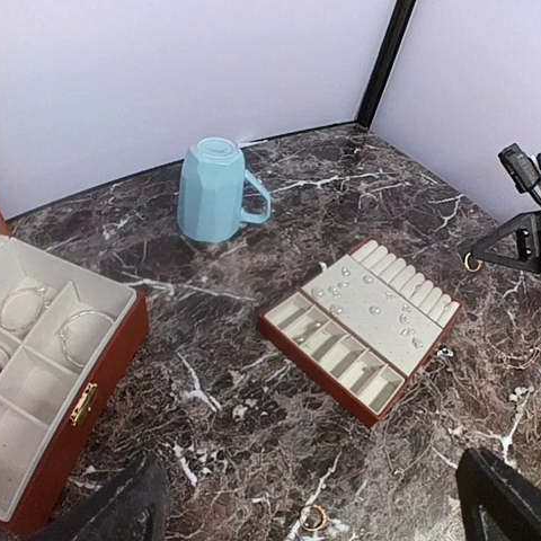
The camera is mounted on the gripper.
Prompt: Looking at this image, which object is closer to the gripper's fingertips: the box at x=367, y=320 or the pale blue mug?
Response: box

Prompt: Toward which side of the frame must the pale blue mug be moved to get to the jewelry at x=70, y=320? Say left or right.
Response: left

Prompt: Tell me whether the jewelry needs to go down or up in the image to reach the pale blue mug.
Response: up

